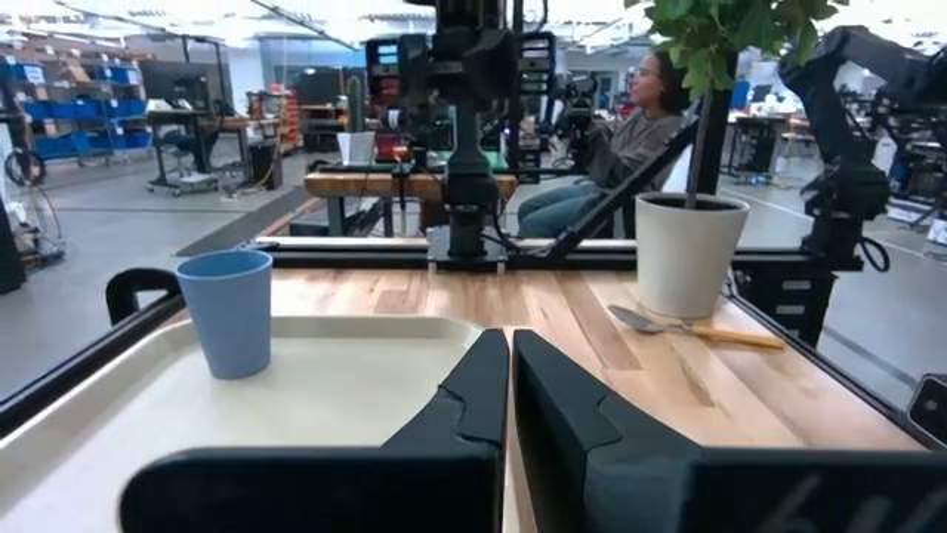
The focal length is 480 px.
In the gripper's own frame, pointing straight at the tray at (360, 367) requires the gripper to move down.
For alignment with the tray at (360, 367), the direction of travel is left.
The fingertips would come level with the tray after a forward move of 0.32m.
